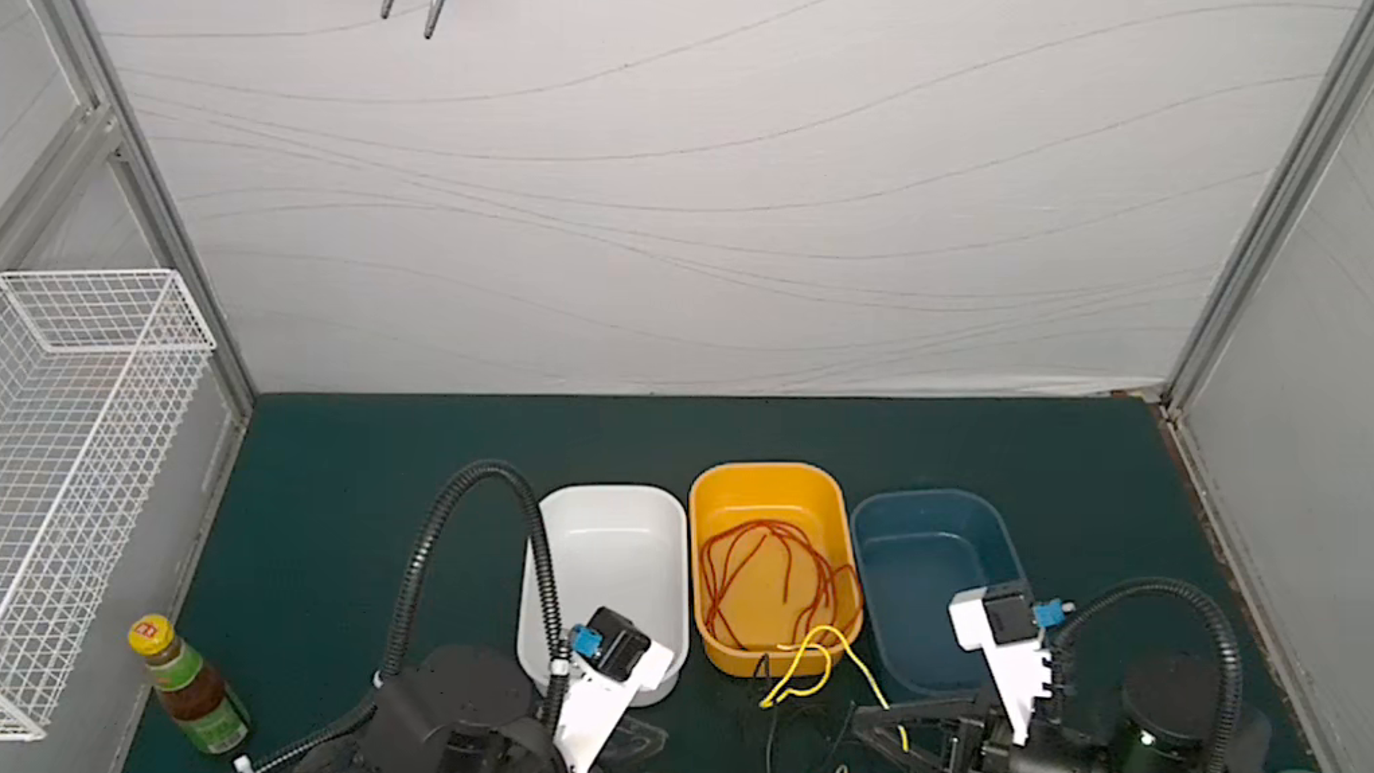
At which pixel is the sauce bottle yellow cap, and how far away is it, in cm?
(188, 693), 84.0 cm
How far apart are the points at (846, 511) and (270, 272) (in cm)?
69.6
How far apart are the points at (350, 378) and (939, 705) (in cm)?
88.5
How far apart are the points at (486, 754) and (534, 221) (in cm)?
72.2
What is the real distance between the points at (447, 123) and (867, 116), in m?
0.419
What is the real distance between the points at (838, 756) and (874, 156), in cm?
59.9
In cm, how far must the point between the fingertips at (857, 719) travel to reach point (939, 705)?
5.7
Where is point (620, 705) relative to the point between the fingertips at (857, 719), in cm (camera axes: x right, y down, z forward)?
-15.3, -3.2, -9.8
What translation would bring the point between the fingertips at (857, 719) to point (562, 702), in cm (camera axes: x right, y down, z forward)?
-18.4, -3.7, -11.6
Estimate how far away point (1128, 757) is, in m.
0.536
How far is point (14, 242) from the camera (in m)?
0.797
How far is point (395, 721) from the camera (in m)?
0.475
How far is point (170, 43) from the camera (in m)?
0.918
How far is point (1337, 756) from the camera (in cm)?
98.8
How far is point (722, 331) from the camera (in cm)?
116.4
